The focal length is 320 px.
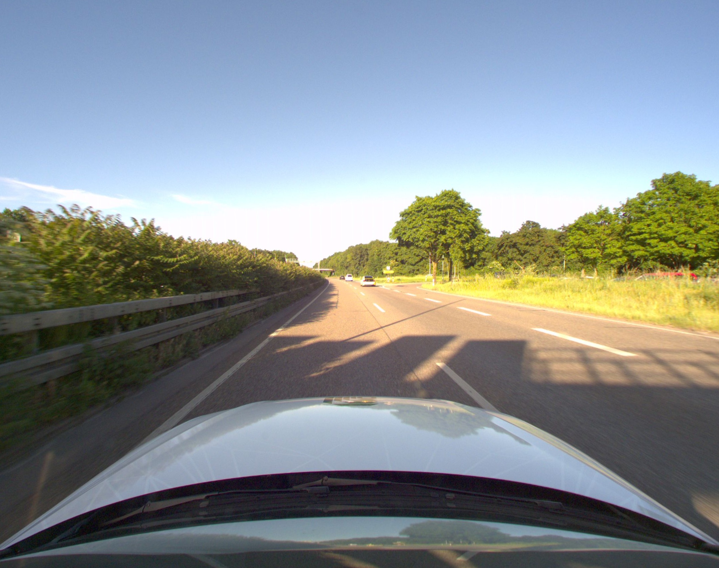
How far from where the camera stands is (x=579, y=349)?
6.78 meters

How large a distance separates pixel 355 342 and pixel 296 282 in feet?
46.0

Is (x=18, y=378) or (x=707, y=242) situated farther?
(x=707, y=242)

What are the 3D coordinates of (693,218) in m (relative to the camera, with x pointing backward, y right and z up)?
(-35.54, 34.97, 6.79)

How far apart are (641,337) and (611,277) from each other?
12103 millimetres

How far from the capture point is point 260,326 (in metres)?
9.97

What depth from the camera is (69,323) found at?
3813mm

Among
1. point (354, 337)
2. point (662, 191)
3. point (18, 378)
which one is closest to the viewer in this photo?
point (18, 378)

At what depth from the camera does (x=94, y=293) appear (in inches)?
195

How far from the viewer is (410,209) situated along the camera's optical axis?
43.1 metres

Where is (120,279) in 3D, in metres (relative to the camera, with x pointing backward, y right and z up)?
(-5.29, -4.04, 0.07)

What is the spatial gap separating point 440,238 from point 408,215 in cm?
558

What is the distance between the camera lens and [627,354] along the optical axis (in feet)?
21.2

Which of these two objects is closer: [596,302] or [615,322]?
[615,322]

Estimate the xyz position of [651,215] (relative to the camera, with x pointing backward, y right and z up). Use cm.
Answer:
(-3951, 3416, 794)

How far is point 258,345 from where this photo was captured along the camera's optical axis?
725 centimetres

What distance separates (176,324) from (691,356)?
9.48 meters

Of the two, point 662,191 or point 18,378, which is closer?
point 18,378

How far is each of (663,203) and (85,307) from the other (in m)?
50.7

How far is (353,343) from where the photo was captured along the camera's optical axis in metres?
7.56

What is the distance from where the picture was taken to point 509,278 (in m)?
28.0

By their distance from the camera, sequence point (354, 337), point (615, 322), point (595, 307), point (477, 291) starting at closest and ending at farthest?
point (354, 337) → point (615, 322) → point (595, 307) → point (477, 291)

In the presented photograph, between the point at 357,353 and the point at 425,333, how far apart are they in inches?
107
